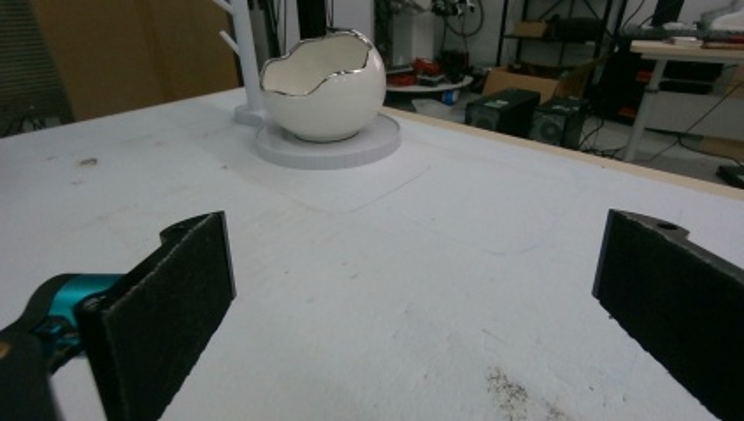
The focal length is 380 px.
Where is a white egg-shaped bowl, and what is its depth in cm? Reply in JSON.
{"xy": [344, 58], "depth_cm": 42.6}
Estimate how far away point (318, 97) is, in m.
0.358
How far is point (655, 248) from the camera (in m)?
0.068
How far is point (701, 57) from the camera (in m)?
1.007
